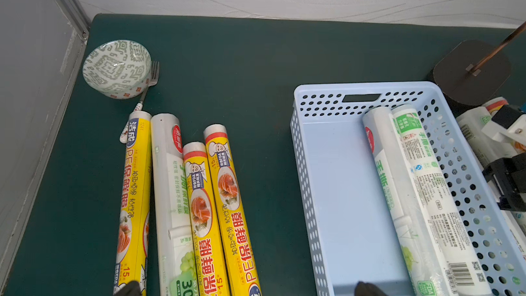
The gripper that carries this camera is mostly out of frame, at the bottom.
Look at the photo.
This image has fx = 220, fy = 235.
Tell me the along-axis distance from the gripper's tips to the basket at pixel 353,242.
It's 7.8 inches.
Distance from the end of the fingers to the fork at pixel 138,106, please.
It measures 16.7 inches.
With respect to the gripper, is the basket at pixel 353,242 located on the left or on the right?
I'm going with right.
